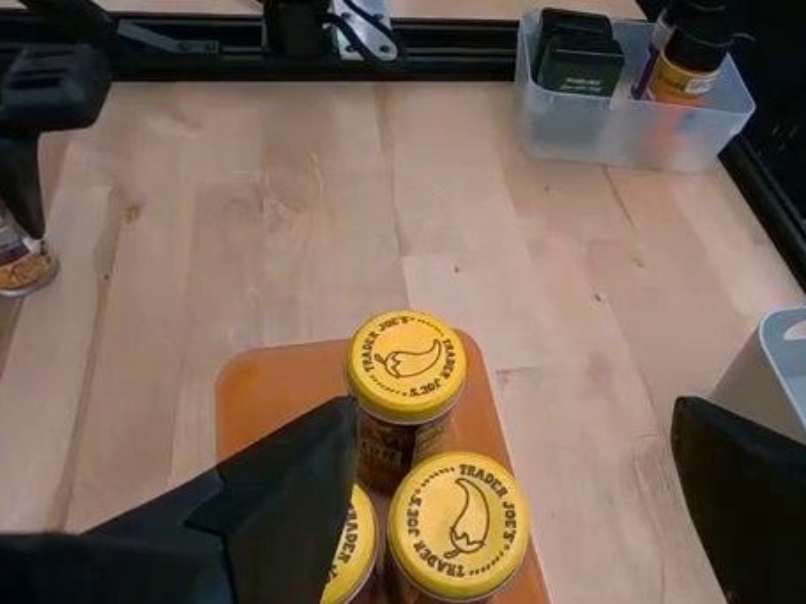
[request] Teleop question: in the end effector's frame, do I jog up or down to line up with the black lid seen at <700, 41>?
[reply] Up
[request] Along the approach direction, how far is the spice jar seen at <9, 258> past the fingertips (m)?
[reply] 0.225 metres
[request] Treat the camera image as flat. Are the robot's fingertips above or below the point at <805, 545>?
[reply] Above
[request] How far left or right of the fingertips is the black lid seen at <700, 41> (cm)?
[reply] Right by 15.9 centimetres
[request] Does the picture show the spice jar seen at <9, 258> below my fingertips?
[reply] No
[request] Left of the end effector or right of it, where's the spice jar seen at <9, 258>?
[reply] Left
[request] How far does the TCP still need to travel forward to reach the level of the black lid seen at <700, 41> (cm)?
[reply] 35.9 centimetres
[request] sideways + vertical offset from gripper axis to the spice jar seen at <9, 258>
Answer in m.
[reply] Left by 0.275 metres / down by 0.026 metres
